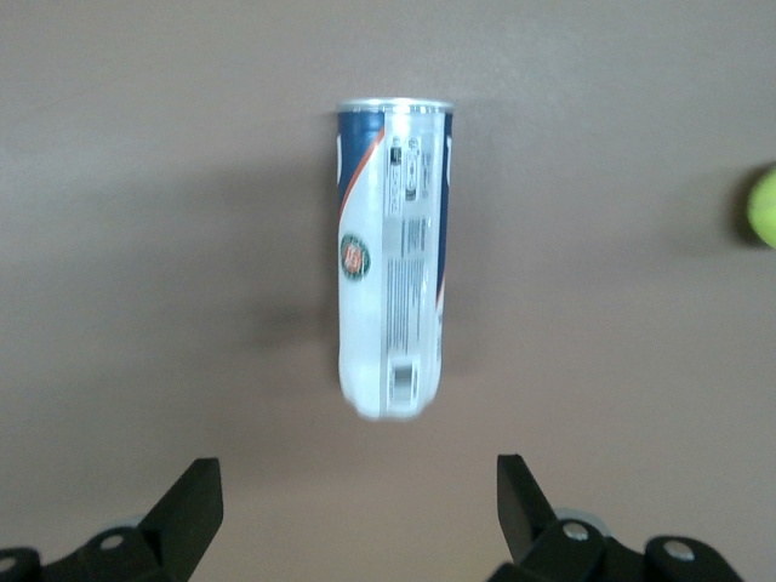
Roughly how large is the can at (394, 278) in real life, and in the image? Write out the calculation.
Physical size: about 20.2 cm
Edge pixels: (394, 98), (394, 417)
Size in the image = 417 - 98 = 319 px
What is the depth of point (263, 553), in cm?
43.3
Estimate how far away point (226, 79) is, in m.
0.31
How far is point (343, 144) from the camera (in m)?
0.28
